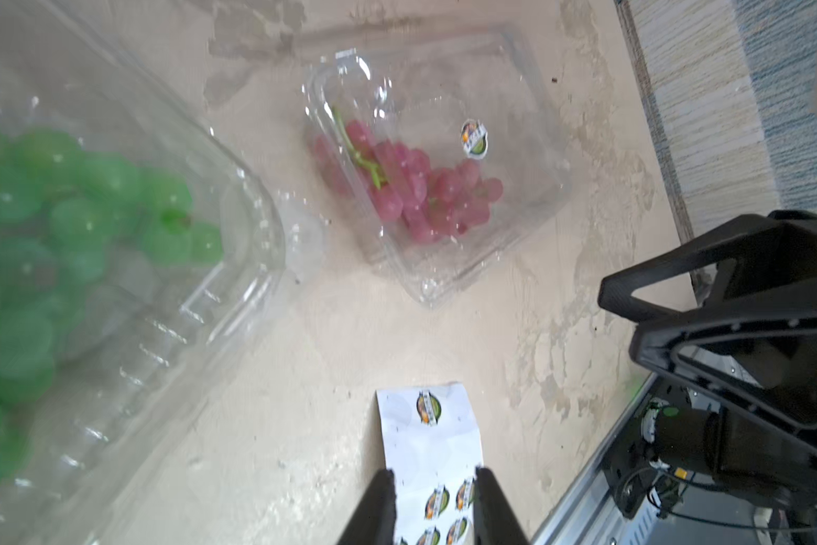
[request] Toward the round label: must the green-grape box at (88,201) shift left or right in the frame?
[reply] Right.
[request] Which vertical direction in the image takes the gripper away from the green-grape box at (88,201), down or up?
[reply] Down.
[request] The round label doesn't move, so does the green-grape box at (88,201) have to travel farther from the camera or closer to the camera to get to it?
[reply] Farther.
